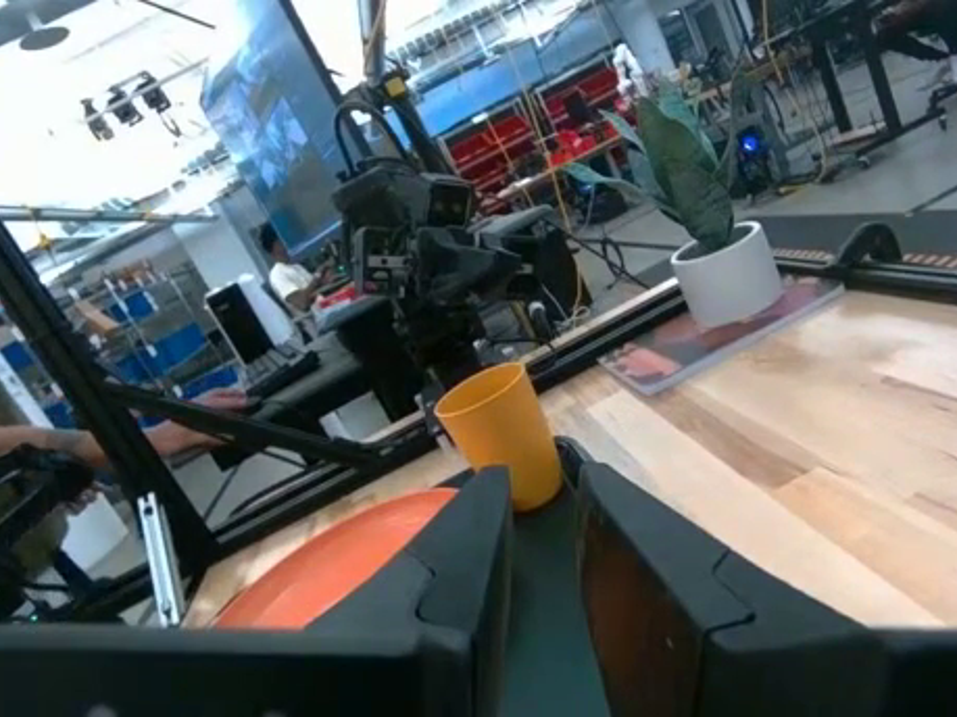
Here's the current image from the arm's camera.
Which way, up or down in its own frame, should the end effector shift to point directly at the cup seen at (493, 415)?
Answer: down
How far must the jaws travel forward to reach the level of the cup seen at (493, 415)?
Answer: 380 mm
